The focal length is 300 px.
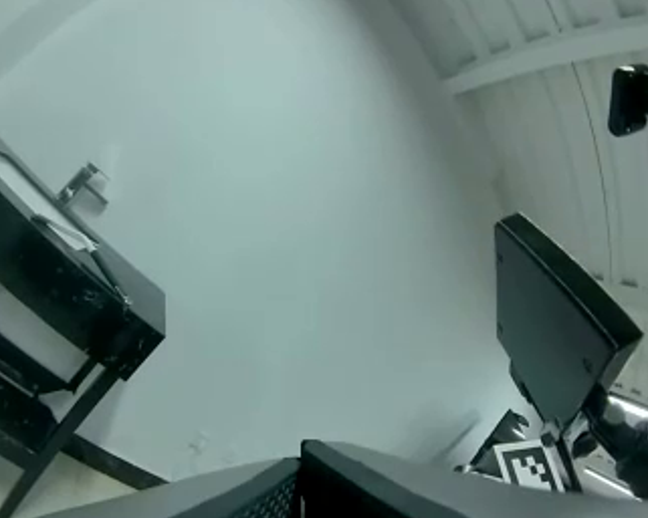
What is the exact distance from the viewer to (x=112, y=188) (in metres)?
0.92

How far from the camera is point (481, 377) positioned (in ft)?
7.17

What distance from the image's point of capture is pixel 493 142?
1.87 m

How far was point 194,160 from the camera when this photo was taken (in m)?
1.05

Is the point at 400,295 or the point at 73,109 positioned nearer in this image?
the point at 73,109

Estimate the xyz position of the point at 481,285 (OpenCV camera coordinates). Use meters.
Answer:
(1.085, 0.162, 1.992)

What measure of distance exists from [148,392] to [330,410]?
2.975 ft

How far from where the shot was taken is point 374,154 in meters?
1.44

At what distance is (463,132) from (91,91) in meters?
1.87

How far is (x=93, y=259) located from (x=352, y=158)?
1.11 metres

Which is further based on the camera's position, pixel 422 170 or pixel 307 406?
pixel 422 170

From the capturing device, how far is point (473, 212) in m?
1.85

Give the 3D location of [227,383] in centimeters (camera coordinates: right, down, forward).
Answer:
(-41.4, 53.3, 119.1)

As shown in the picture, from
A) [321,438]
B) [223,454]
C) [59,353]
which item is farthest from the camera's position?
[321,438]

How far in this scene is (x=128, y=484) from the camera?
0.97 metres

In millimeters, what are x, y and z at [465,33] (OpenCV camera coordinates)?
(785, -1262, 1453)

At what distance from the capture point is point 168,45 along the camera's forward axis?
94.9 centimetres

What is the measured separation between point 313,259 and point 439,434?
5.755 ft

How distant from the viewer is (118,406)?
966 mm

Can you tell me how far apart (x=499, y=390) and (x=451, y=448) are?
69.9 centimetres

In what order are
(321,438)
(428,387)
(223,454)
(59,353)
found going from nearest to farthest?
1. (59,353)
2. (223,454)
3. (321,438)
4. (428,387)

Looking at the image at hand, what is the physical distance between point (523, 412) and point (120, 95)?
4.19 metres

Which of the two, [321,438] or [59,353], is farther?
[321,438]
